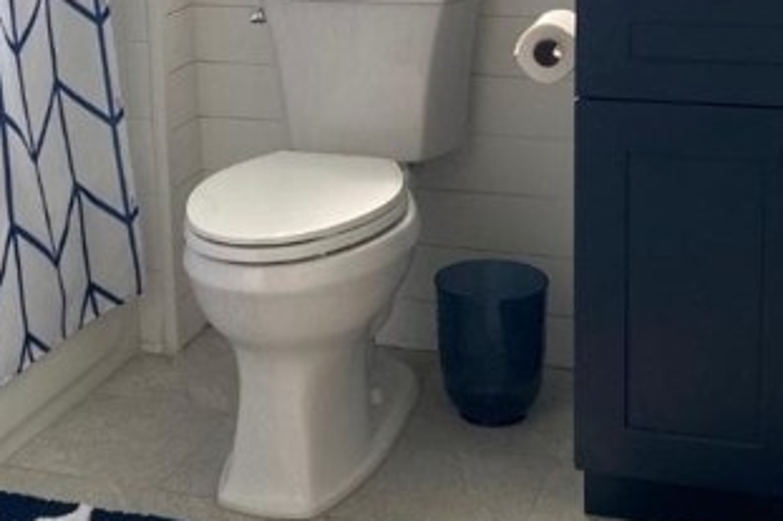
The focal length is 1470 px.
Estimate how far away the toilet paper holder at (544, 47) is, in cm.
221.3
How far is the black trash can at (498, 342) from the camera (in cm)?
263.3
